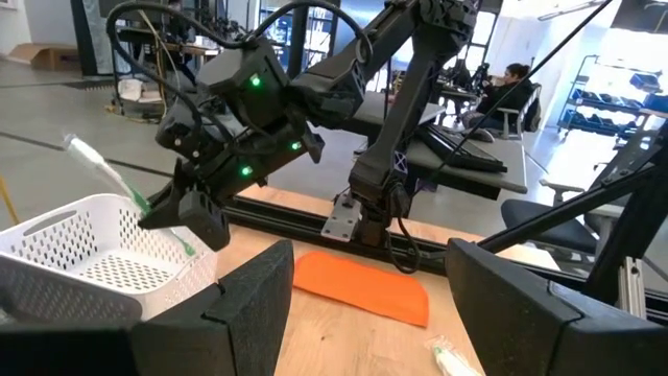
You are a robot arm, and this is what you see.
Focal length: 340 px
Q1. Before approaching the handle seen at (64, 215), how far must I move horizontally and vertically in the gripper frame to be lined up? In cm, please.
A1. 34.0 cm left and 11.0 cm down.

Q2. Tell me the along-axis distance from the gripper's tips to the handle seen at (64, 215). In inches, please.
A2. Around 10.7 in.

